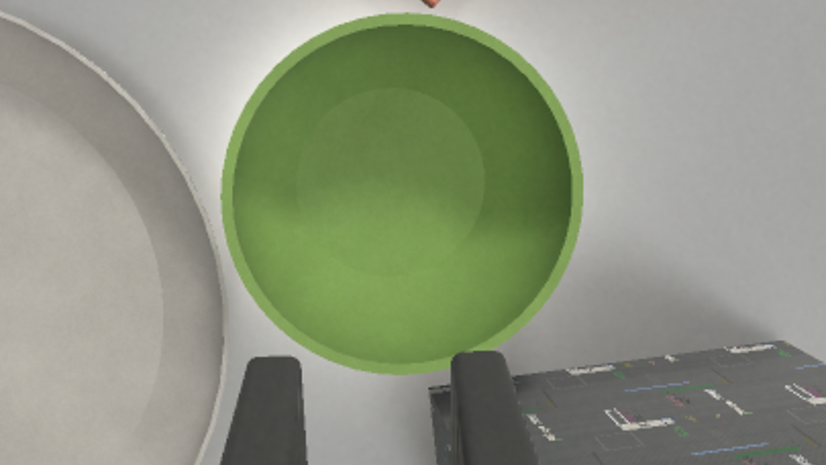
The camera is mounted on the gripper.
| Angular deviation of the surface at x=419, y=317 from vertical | 34 deg |
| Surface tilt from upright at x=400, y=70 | 43 deg |
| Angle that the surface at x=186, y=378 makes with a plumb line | 59 deg |
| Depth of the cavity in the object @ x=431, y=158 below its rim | 3.6 centimeters |
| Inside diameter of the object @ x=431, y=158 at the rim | 9.3 centimeters |
